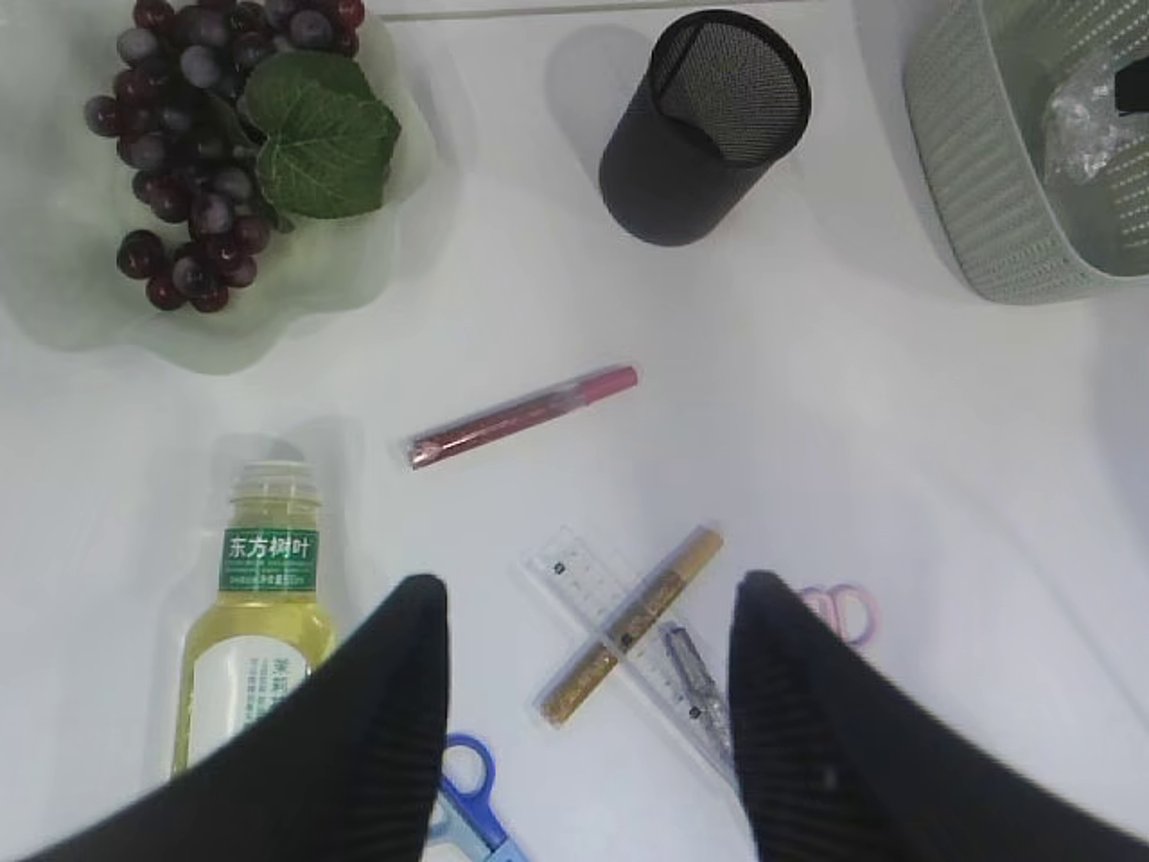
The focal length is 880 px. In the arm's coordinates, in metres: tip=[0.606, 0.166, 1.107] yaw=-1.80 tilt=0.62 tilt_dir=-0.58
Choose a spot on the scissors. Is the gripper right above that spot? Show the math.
Scissors: pixel (469, 825)
Going straight down, the gripper lands at: (420, 603)
Offset right in the image ≈ 0.027 m
Offset up in the image ≈ -0.103 m
Image right, in the arm's axes = (cos(yaw), sin(yaw)) = (cos(-1.80), sin(-1.80)) = (-0.227, -0.974)
Image up, in the arm's axes = (-sin(yaw), cos(yaw)) = (0.974, -0.227)
Move = offset right × image right + offset up × image up = 0.027 × (-0.227, -0.974) + (-0.103) × (0.974, -0.227) = (-0.106, -0.003) m
New position = tip + move = (0.606, 0.166) + (-0.106, -0.003) = (0.500, 0.163) m
Distance to move = √((-0.106)² + (-0.003)²) = 0.106 m
Lined up (within 0.02 m)? 0.106 ≥ 0.02, so no
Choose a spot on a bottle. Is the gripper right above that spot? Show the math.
Bottle: pixel (264, 633)
Going straight down, the gripper lands at: (420, 603)
Offset right in the image ≈ -0.067 m
Offset up in the image ≈ -0.012 m
Image right, in the arm's axes = (cos(yaw), sin(yaw)) = (cos(-1.80), sin(-1.80)) = (-0.227, -0.974)
Image up, in the arm's axes = (-sin(yaw), cos(yaw)) = (0.974, -0.227)
Move = offset right × image right + offset up × image up = -0.067 × (-0.227, -0.974) + (-0.012) × (0.974, -0.227) = (0.004, 0.068) m
New position = tip + move = (0.606, 0.166) + (0.004, 0.068) = (0.610, 0.234) m
Distance to move = √(0.004² + 0.068²) = 0.068 m
Lined up (within 0.02 m)? 0.068 ≥ 0.02, so no
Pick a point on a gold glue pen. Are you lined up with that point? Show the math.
Gold glue pen: pixel (656, 593)
Going straight down, the gripper lands at: (420, 603)
Offset right in the image ≈ 0.121 m
Offset up in the image ≈ 0.006 m
Image right, in the arm's axes = (cos(yaw), sin(yaw)) = (cos(-1.80), sin(-1.80)) = (-0.227, -0.974)
Image up, in the arm's axes = (-sin(yaw), cos(yaw)) = (0.974, -0.227)
Move = offset right × image right + offset up × image up = 0.121 × (-0.227, -0.974) + 0.006 × (0.974, -0.227) = (-0.022, -0.119) m
New position = tip + move = (0.606, 0.166) + (-0.022, -0.119) = (0.584, 0.047) m
Distance to move = √((-0.022)² + (-0.119)²) = 0.121 m
Lined up (within 0.02 m)? 0.121 ≥ 0.02, so no
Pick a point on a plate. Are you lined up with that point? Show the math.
Plate: pixel (69, 207)
Going straight down, the gripper lands at: (420, 603)
Offset right in the image ≈ -0.179 m
Offset up in the image ≈ 0.191 m
Image right, in the arm's axes = (cos(yaw), sin(yaw)) = (cos(-1.80), sin(-1.80)) = (-0.227, -0.974)
Image up, in the arm's axes = (-sin(yaw), cos(yaw)) = (0.974, -0.227)
Move = offset right × image right + offset up × image up = -0.179 × (-0.227, -0.974) + 0.191 × (0.974, -0.227) = (0.227, 0.131) m
New position = tip + move = (0.606, 0.166) + (0.227, 0.131) = (0.833, 0.297) m
Distance to move = √(0.227² + 0.131²) = 0.262 m
Lined up (within 0.02 m)? 0.262 ≥ 0.02, so no
